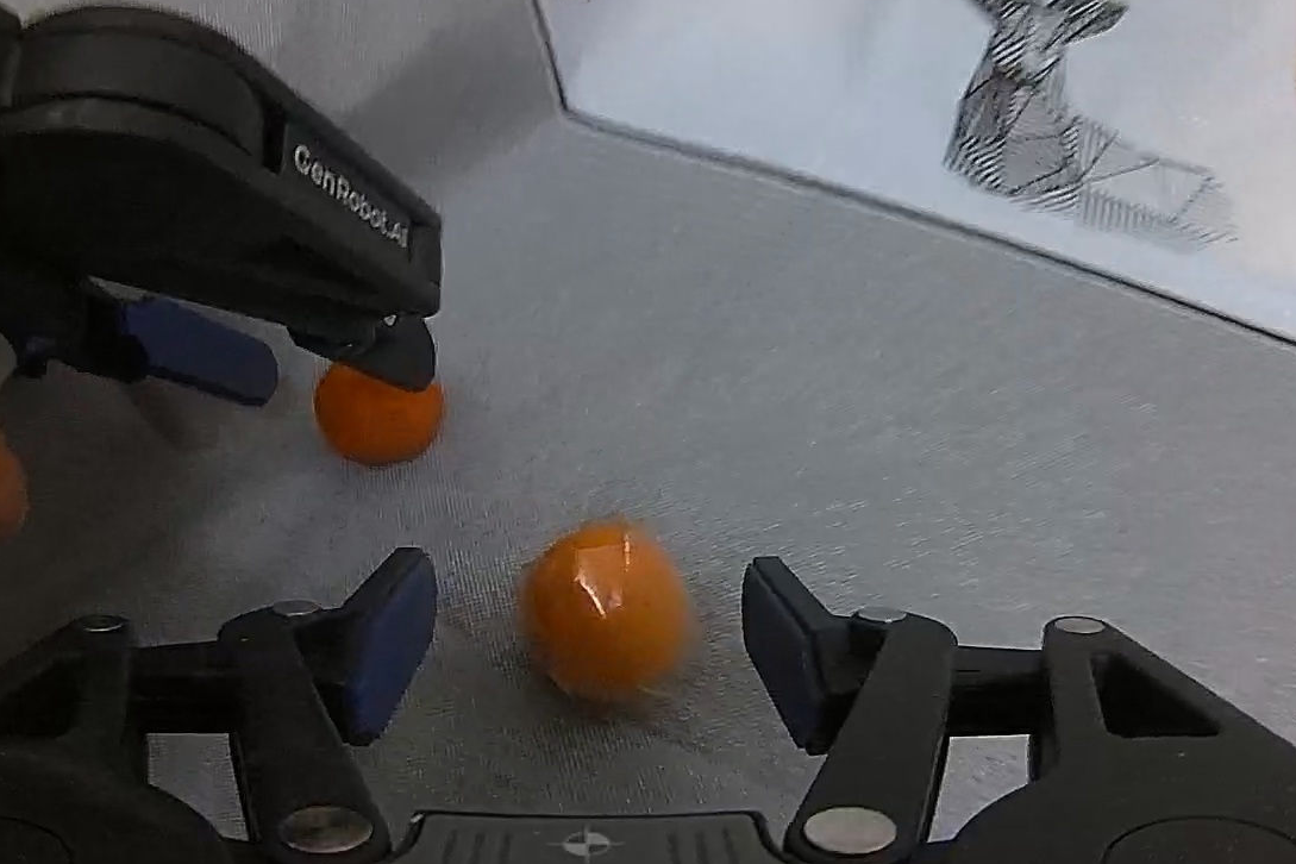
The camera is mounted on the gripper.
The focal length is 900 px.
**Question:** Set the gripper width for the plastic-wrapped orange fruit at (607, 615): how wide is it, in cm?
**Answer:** About 3.7 centimeters across.

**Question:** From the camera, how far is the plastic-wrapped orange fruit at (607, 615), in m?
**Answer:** It's about 0.185 meters away.

